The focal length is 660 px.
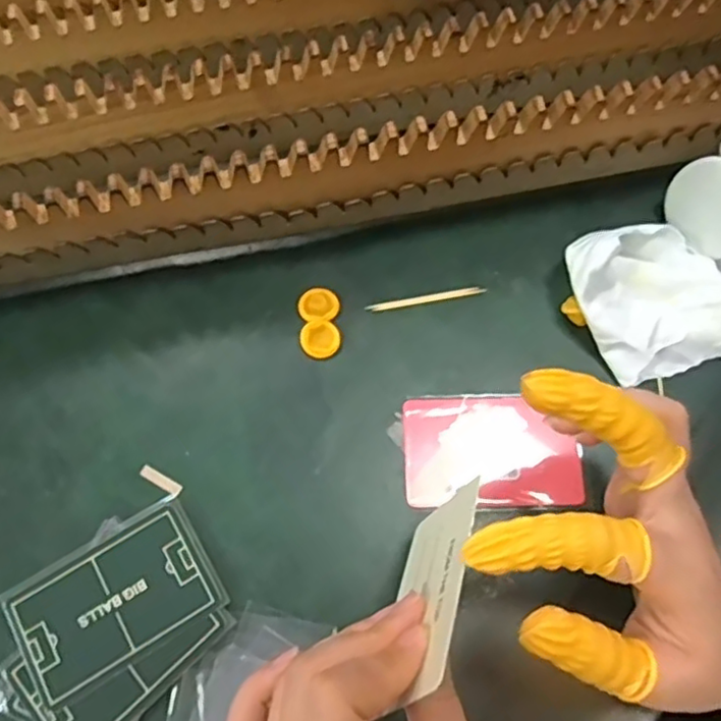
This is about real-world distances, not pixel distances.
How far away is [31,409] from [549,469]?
26.5cm

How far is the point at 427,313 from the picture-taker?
35.7 cm

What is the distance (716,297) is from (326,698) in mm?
272

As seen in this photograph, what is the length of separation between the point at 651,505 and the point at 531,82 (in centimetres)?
23.7

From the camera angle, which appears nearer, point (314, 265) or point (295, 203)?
point (295, 203)

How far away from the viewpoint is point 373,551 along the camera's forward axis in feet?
1.031

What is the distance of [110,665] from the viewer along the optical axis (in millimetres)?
291

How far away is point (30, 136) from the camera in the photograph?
0.328m

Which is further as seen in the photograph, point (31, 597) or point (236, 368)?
point (236, 368)

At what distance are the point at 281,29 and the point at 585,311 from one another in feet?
0.731

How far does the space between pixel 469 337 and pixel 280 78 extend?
0.162 m

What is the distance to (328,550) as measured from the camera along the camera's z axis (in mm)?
314

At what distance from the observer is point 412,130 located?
30.6 cm

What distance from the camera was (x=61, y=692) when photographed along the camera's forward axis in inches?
11.33

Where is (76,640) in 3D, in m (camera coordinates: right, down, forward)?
(-0.126, 0.124, 0.294)

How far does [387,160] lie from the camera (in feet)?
1.033

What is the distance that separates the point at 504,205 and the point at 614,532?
217 millimetres

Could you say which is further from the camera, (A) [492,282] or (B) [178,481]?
(A) [492,282]

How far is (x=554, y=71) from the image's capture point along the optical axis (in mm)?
360

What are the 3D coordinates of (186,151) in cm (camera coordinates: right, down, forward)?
(-9.2, -11.1, 35.2)

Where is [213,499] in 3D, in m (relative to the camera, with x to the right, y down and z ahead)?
(-0.071, 0.068, 0.322)
